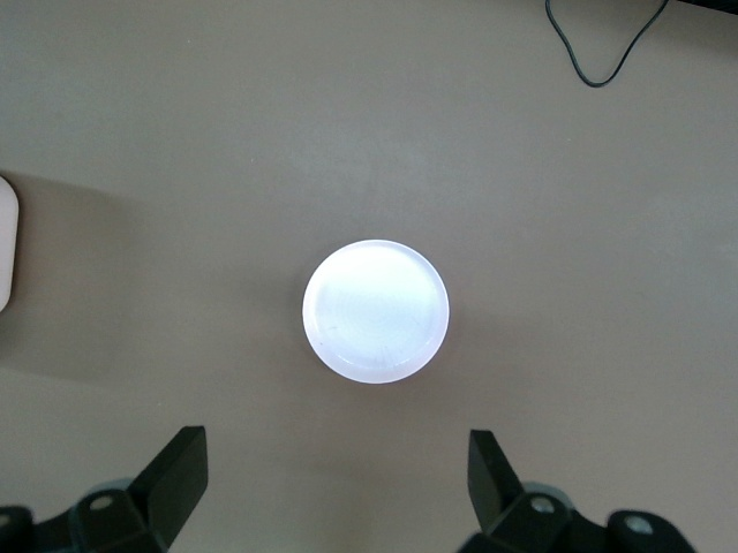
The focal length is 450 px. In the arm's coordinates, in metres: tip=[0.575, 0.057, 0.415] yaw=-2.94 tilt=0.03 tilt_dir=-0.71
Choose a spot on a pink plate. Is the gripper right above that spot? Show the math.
Pink plate: at (375, 310)
Where the gripper would land: (366, 295)
Offset right in the image ≈ 0.011 m
Offset up in the image ≈ -0.020 m
Image right, in the arm's axes = (cos(yaw), sin(yaw)) = (cos(-2.94), sin(-2.94)) = (-0.980, -0.200)
Image up, in the arm's axes = (-sin(yaw), cos(yaw)) = (0.200, -0.980)
Move = offset right × image right + offset up × image up = 0.011 × (-0.980, -0.200) + (-0.020) × (0.200, -0.980) = (-0.015, 0.017) m
New position = tip + move = (0.575, 0.057) + (-0.015, 0.017) = (0.560, 0.074) m
Length of the move = √((-0.015)² + 0.017²) = 0.023 m
Lined up (within 0.02 m)? 0.023 ≥ 0.02, so no
